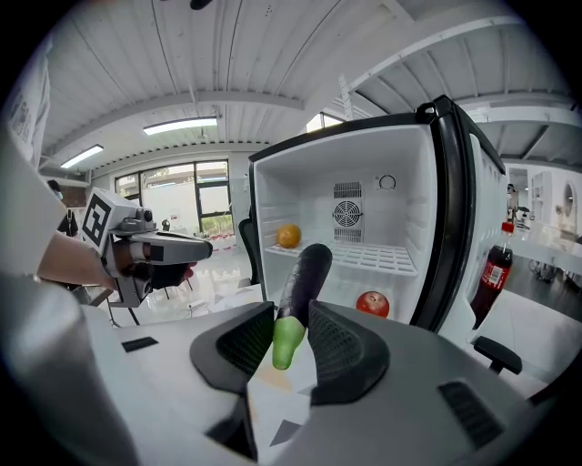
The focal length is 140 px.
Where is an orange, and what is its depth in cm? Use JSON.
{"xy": [288, 235], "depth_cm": 34.8}
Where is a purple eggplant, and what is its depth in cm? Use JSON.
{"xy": [306, 274], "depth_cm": 12.3}
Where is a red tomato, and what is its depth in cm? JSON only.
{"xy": [372, 304], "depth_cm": 26.5}
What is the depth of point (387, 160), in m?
0.270
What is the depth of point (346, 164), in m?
0.334
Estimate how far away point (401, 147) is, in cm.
19.2
